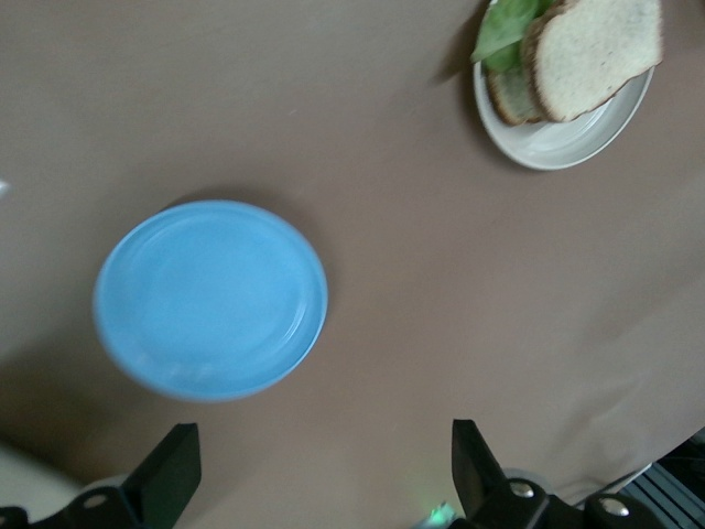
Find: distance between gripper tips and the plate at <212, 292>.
26.8 cm
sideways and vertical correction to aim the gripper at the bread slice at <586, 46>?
right 21.0 cm and up 23.6 cm
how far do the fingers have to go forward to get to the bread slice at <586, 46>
22.4 cm
